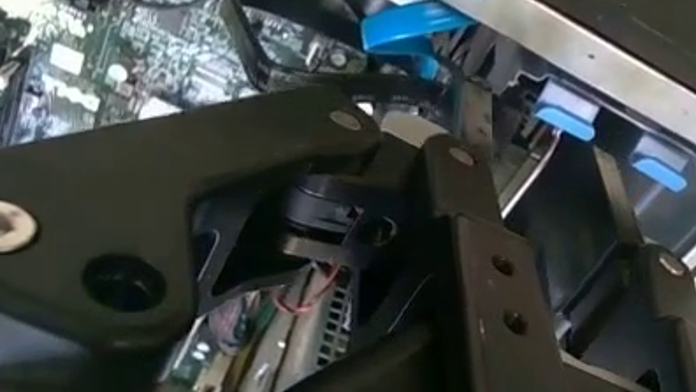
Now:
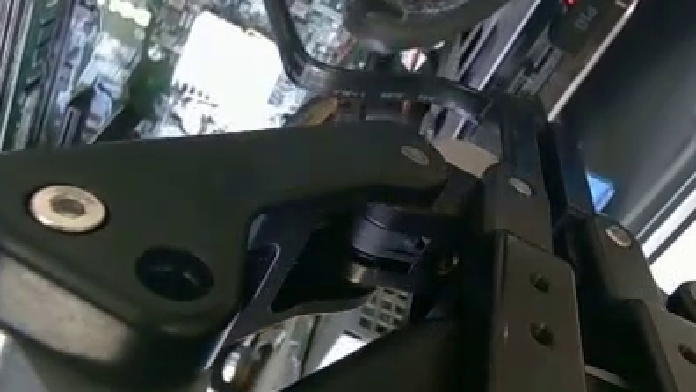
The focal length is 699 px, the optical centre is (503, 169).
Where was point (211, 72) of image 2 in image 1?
hidden
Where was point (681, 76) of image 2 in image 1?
hidden
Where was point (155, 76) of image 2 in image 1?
hidden
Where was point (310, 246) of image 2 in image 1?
on the gripper
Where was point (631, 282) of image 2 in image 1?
on the gripper
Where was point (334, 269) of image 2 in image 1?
on the gripper
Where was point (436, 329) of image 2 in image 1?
on the gripper
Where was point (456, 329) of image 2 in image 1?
on the gripper
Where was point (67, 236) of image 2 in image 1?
on the gripper
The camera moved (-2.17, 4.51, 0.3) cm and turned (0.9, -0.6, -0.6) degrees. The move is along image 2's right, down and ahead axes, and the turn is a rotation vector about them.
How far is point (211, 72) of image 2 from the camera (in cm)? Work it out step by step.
In image 1: hidden, so can't triangulate
Estimated depth ≈ 34.7 cm
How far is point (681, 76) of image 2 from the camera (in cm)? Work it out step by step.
In image 1: hidden, so can't triangulate
Estimated depth ≈ 25.3 cm
